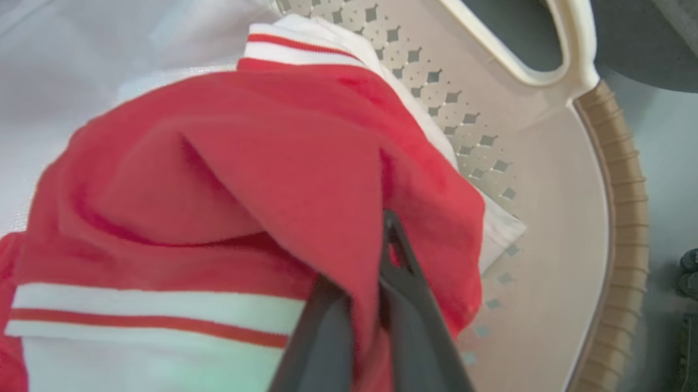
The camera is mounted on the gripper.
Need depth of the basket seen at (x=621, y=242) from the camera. Roughly 0.122 metres.
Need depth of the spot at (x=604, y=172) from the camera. Roughly 0.129 metres.
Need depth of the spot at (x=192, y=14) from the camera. Roughly 0.157 metres.
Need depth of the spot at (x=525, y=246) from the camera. Roughly 0.155 metres.
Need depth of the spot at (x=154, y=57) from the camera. Roughly 0.169 metres.
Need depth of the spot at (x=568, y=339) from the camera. Roughly 0.120 metres.
